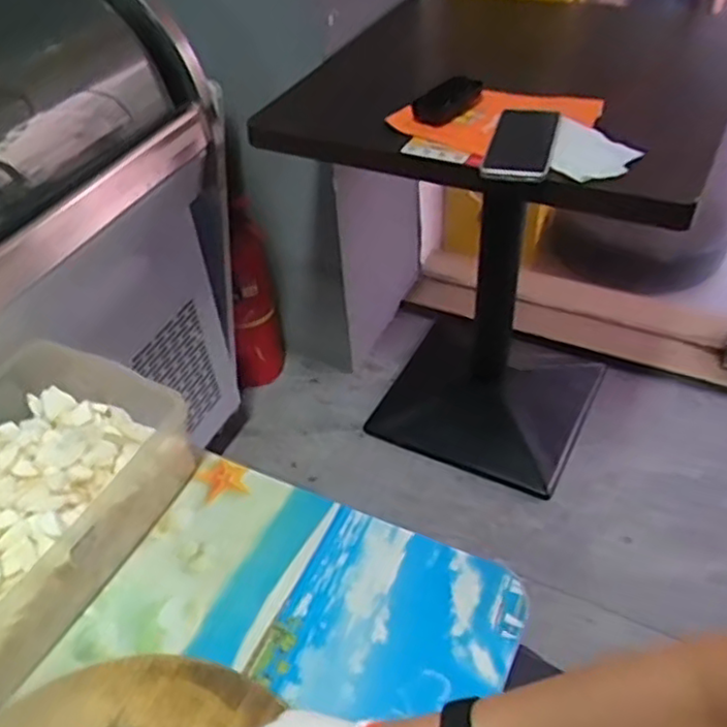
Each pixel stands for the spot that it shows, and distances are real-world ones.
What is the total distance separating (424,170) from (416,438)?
2.319 feet

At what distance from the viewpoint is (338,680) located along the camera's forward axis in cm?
65.0

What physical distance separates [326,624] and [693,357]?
117.4 centimetres

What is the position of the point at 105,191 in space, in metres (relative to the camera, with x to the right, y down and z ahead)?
(-0.336, -0.224, 0.909)

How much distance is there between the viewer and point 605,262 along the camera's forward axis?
173.9cm

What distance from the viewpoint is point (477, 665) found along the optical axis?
662 mm

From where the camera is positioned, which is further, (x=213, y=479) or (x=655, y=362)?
(x=655, y=362)

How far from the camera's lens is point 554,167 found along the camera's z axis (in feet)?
2.737

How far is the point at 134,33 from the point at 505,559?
3.398 ft

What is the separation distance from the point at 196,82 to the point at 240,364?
0.686m

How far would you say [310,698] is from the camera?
25.32 inches

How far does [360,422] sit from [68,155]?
781 mm

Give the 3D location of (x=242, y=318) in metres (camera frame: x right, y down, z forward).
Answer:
(-0.260, -0.096, 1.501)

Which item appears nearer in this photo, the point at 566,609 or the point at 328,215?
the point at 566,609

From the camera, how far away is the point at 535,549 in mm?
1291

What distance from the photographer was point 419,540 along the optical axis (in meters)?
0.752

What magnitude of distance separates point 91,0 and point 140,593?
0.768 meters

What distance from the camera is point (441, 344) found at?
5.520ft

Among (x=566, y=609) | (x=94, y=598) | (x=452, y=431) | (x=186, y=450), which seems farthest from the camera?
(x=452, y=431)

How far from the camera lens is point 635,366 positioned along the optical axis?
1.557 m

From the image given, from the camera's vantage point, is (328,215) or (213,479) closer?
(213,479)

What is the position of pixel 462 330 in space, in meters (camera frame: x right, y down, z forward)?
(0.232, -0.077, 1.690)

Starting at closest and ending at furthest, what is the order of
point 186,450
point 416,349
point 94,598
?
point 94,598
point 186,450
point 416,349
